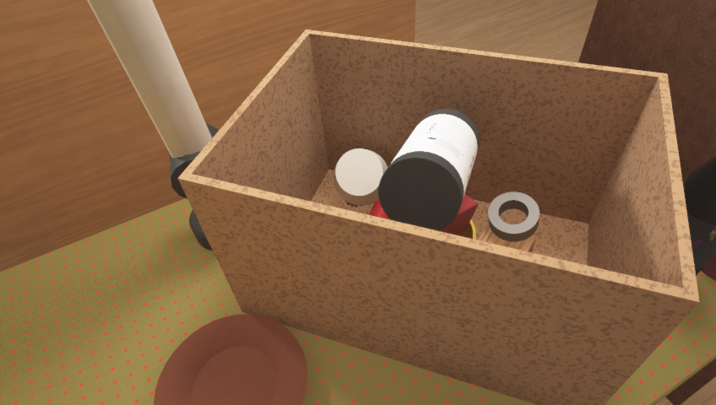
Question: What's the camera depth reading for point (664, 308)?
Answer: Point (664, 308) sits about 29.7 centimetres away.

Question: Need depth of the cup located at (359, 176) from the camera.
Answer: Maybe 52.3 centimetres.

Question: what depth is point (588, 364) at
Answer: Point (588, 364) sits about 37.3 centimetres away.

Question: which is nearer, point (182, 286) or the bottle located at (431, 171)
Answer: Looks like the bottle located at (431, 171).

Question: Estimate how far the cup located at (359, 176) lies from point (588, 364) in the physical scene.
Answer: Close to 28.5 centimetres.

Question: depth of point (483, 211)
Answer: 62.5 centimetres from the camera.

Question: Compute the depth of point (371, 199) in camera coordinates.
Answer: Somewhere near 58.1 centimetres.

Question: Can you tell how far point (642, 35) is from the camera?
Answer: It's about 82.8 centimetres away.

